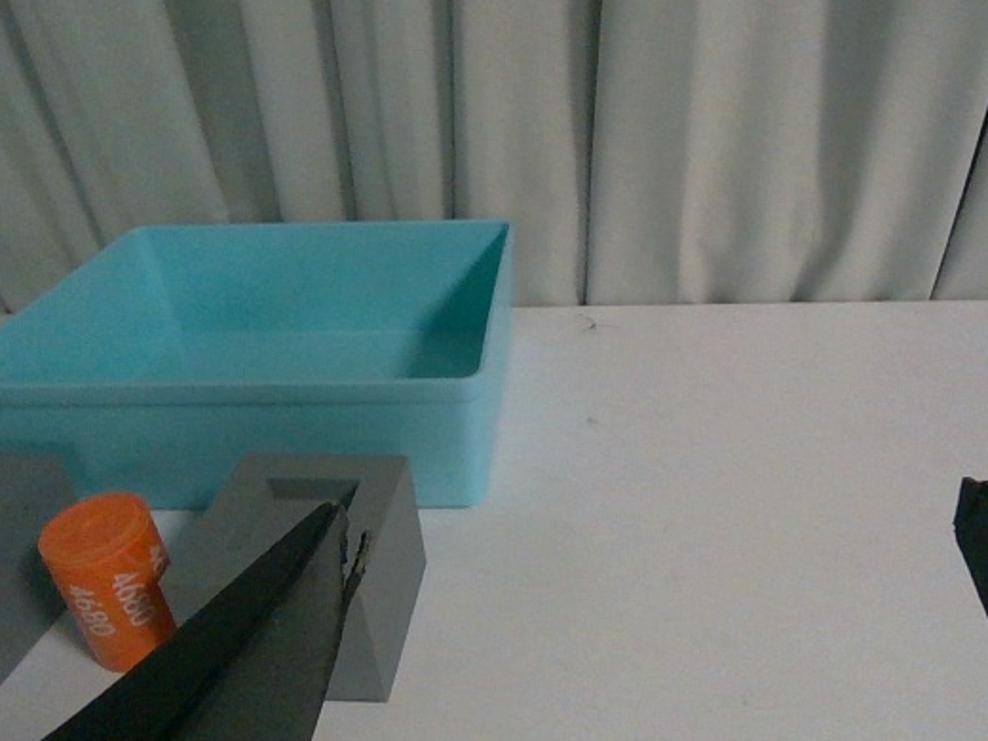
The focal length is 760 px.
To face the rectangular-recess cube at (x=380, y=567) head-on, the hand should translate 9.3 cm to the left and 19.9 cm down.
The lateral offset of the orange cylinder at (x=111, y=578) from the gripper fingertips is 21.6 cm to the left.
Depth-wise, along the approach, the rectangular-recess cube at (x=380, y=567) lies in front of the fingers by 17.6 cm.
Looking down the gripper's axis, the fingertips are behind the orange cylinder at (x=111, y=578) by 16.8 cm.
